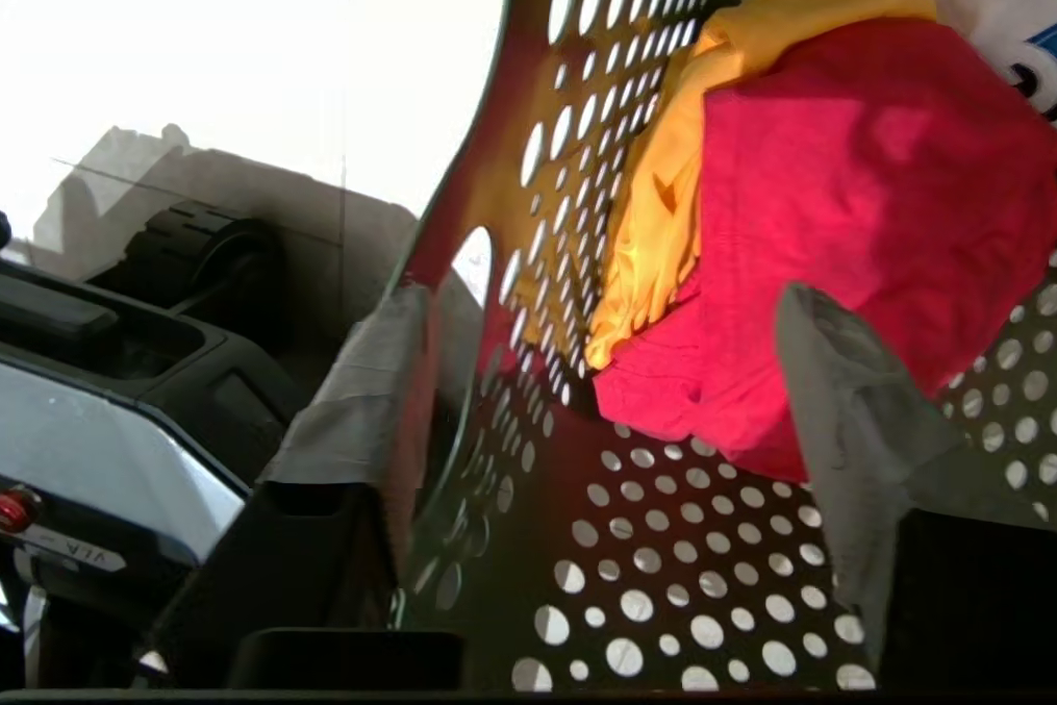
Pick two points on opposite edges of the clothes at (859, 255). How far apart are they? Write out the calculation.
True size ~ 17.3 cm
Opposite edges: (701, 192), (1007, 314)
Apparent size = sqrt((1007 - 701)**2 + (314 - 192)**2) = 329 px
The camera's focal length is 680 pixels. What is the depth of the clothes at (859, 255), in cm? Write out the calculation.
Depth = focal length * true size / apparent size = 680 * 17.3 / 329 = 35.8 cm
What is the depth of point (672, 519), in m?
0.347
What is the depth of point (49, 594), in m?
0.530
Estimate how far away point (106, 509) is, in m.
0.398
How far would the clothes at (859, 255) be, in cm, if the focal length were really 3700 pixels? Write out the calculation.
Depth = focal length * true size / apparent size = 3700 * 17.3 / 329 = 194.6 cm
